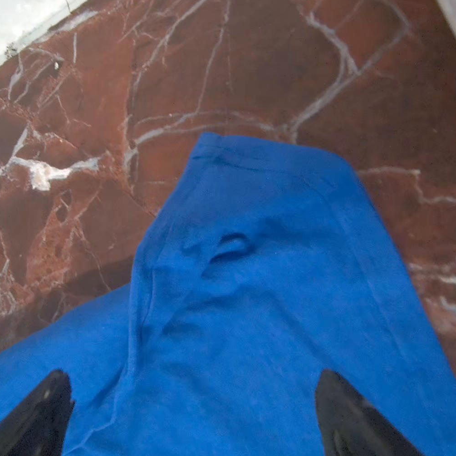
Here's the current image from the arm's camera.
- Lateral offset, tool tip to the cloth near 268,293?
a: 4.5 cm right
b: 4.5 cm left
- a: 4.5 cm right
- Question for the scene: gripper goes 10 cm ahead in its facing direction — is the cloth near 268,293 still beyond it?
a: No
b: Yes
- a: No
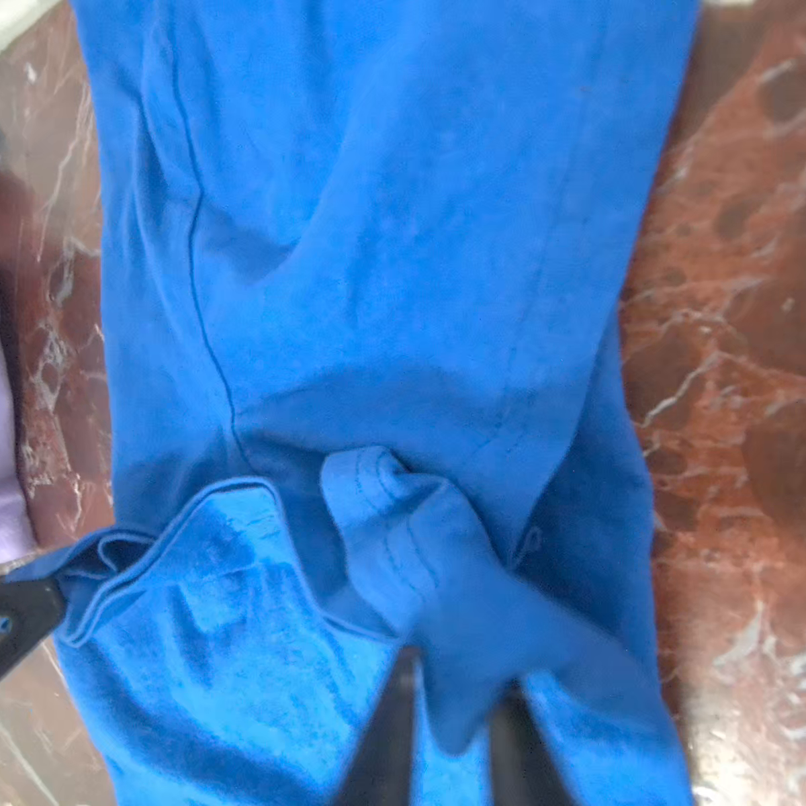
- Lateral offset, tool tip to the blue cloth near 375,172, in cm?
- 1.8 cm left
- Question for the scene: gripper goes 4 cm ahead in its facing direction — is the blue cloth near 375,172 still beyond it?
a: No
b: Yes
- b: Yes
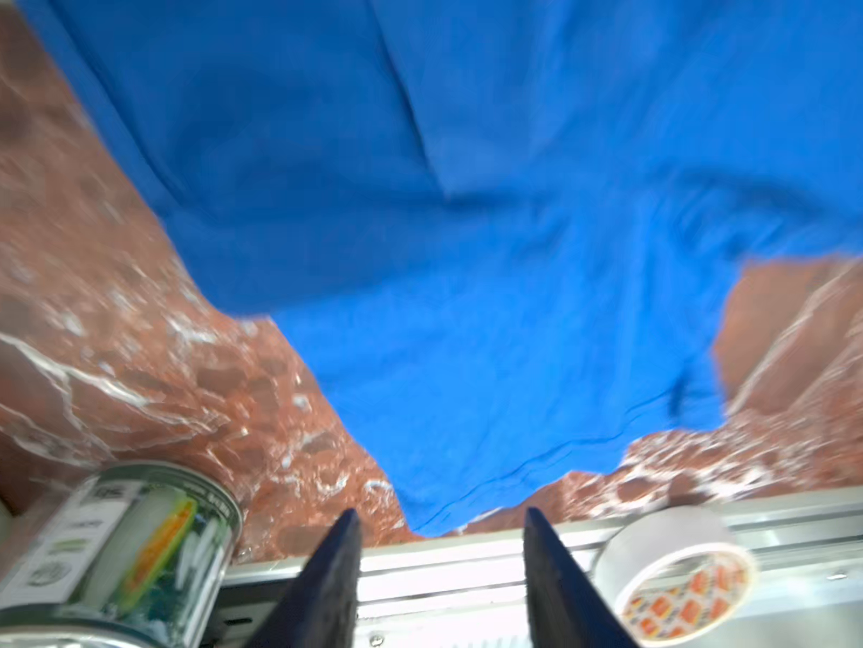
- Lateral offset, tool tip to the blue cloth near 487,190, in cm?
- 1.8 cm right
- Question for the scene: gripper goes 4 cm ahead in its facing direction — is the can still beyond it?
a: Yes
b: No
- b: No
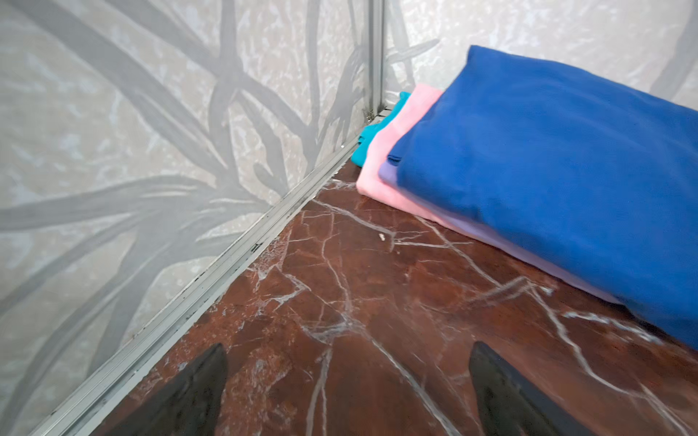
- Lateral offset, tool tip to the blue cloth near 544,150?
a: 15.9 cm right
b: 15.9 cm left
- a: 15.9 cm right
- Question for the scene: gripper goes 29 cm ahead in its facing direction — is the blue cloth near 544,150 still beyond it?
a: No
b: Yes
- a: No
